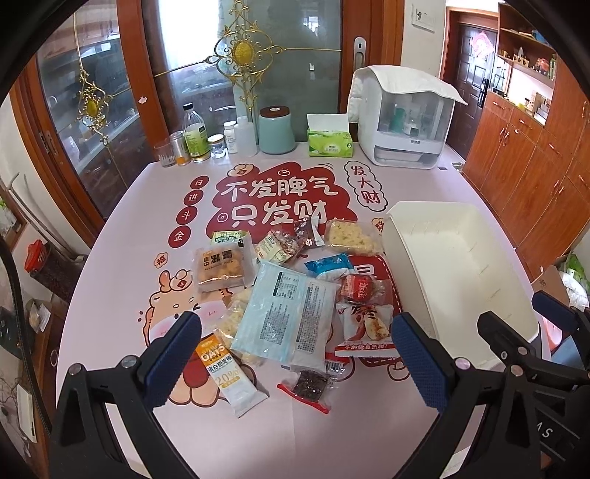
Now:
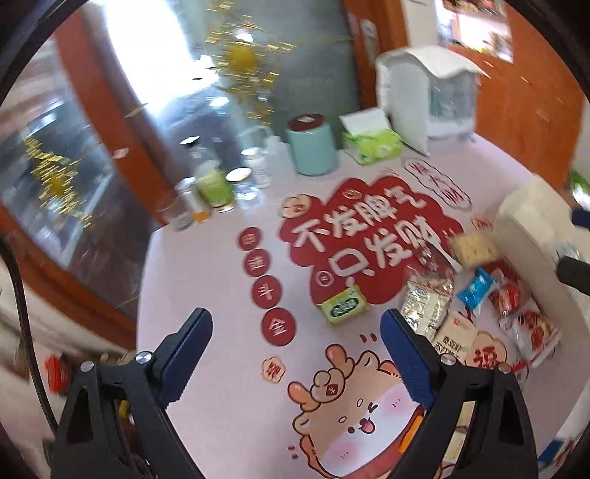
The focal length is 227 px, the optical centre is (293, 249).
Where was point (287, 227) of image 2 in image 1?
[225, 181]
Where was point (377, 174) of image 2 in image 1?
[315, 165]
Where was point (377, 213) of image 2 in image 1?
[290, 189]
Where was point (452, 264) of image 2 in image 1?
[315, 237]
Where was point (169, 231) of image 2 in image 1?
[157, 166]
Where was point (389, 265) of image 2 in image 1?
[270, 223]
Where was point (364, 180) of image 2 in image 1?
[302, 166]
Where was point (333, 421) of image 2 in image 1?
[170, 304]
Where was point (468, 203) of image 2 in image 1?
[381, 207]
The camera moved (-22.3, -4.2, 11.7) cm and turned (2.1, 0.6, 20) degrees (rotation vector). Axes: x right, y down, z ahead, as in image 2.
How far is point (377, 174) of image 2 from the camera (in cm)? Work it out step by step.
Same point in image 1: (315, 165)
Lens distortion: too large to triangulate
Depth ≈ 49.5 cm
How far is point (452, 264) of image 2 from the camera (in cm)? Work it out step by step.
Same point in image 1: (315, 237)
Lens distortion: too large to triangulate
Depth ≈ 29.6 cm
